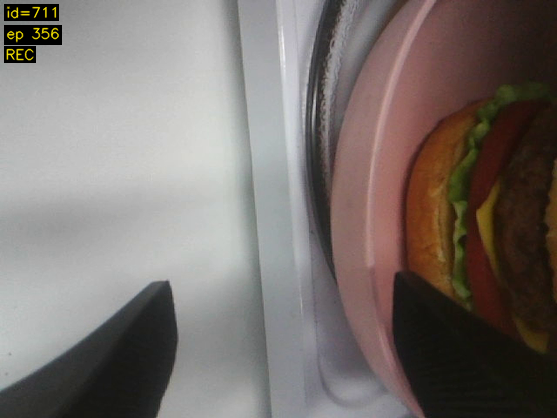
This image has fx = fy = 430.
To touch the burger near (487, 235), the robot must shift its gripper 7 cm to the right, 0 cm up and 5 cm forward.
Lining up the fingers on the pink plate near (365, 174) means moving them 2 cm to the right and 3 cm up.
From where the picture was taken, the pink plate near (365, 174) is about 14 cm away.
